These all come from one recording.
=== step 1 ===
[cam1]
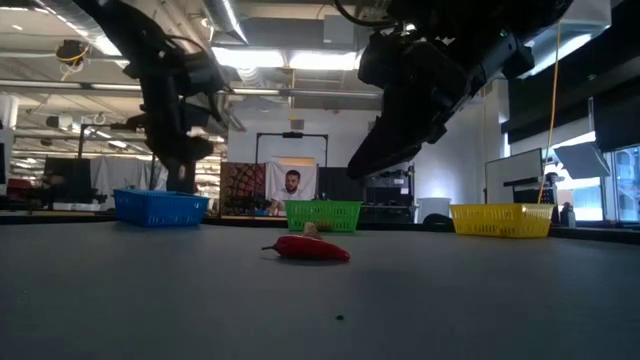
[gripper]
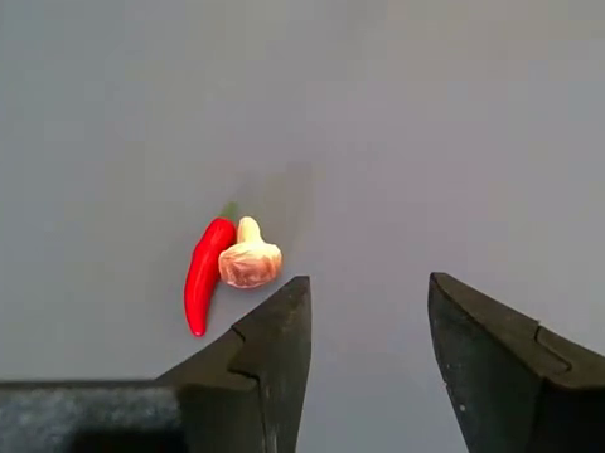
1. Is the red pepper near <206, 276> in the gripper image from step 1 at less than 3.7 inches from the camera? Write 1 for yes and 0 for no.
0
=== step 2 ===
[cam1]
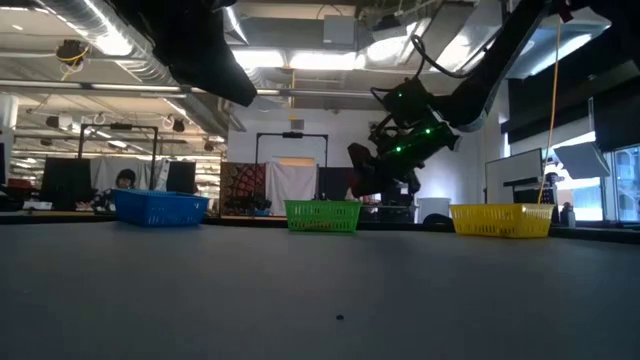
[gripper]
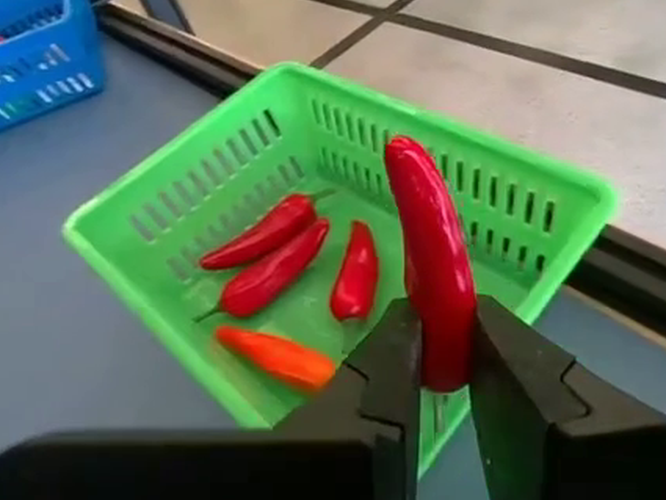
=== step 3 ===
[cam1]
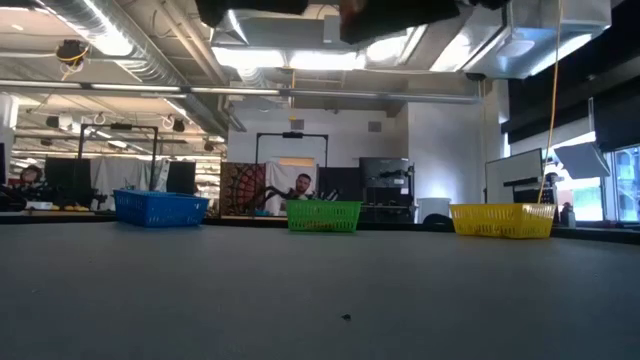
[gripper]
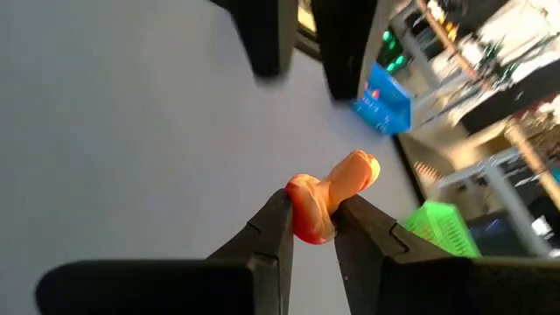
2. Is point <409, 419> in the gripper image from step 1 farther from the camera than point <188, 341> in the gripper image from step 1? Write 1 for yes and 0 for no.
0
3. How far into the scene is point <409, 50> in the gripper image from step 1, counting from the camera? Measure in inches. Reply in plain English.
The z-distance from the camera to point <409, 50> in the gripper image from step 1 is 9 inches.
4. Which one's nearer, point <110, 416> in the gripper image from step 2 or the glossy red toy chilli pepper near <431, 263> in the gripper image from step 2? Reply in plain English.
Out of point <110, 416> in the gripper image from step 2 and the glossy red toy chilli pepper near <431, 263> in the gripper image from step 2, closest to the camera is the glossy red toy chilli pepper near <431, 263> in the gripper image from step 2.
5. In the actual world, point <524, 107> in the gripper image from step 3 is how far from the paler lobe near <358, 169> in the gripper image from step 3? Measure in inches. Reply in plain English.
Measured in 3D, the distance from point <524, 107> in the gripper image from step 3 to the paler lobe near <358, 169> in the gripper image from step 3 is 152 inches.
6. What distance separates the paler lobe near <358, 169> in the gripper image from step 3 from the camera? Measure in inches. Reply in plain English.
Along the camera's viewing axis, the paler lobe near <358, 169> in the gripper image from step 3 is 4 inches out.
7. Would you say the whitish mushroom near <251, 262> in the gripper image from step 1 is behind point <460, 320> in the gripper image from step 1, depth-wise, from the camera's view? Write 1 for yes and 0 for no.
1
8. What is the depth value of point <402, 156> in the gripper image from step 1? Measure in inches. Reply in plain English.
The photo places point <402, 156> in the gripper image from step 1 at a depth of 8 inches.
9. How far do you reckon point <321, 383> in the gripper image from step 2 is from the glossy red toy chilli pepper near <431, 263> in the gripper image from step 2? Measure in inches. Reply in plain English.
The direct distance between point <321, 383> in the gripper image from step 2 and the glossy red toy chilli pepper near <431, 263> in the gripper image from step 2 works out to 4 inches.
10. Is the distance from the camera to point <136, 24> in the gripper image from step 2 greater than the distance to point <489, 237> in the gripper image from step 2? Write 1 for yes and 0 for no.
1
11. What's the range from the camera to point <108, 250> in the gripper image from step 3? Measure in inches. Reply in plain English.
The depth of point <108, 250> in the gripper image from step 3 is 8 inches.
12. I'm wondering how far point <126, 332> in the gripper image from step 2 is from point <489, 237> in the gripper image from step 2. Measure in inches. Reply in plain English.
The distance separating point <489, 237> in the gripper image from step 2 and point <126, 332> in the gripper image from step 2 is roughly 6 inches.
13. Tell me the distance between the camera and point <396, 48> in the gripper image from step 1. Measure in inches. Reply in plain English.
The z-distance from the camera to point <396, 48> in the gripper image from step 1 is 10 inches.
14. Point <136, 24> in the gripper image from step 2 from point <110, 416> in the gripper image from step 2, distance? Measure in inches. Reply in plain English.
Measured point to point, point <136, 24> in the gripper image from step 2 and point <110, 416> in the gripper image from step 2 are 12 inches apart.
